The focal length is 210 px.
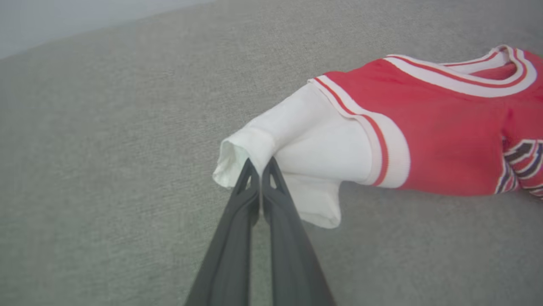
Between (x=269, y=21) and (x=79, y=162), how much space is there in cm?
25.0

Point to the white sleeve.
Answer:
(297,140)

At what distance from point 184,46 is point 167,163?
5.83 inches

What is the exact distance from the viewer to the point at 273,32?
24.4cm

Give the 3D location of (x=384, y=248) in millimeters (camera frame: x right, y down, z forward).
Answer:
(82, 73, 146)

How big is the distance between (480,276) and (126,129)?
1.018 feet

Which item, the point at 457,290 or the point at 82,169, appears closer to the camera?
the point at 457,290

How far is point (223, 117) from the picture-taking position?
190 millimetres

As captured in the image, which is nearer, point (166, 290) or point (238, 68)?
point (166, 290)

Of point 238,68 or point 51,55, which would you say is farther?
point 51,55

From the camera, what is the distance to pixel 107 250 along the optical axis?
14.5 centimetres

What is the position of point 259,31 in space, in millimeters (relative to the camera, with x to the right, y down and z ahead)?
(-12, -138, 246)

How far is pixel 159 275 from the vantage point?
13.9cm

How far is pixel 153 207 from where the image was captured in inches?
6.17

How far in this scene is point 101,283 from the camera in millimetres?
137

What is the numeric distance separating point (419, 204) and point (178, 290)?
18.5 cm

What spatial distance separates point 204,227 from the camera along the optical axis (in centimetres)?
15.0

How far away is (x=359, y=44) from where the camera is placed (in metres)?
0.230
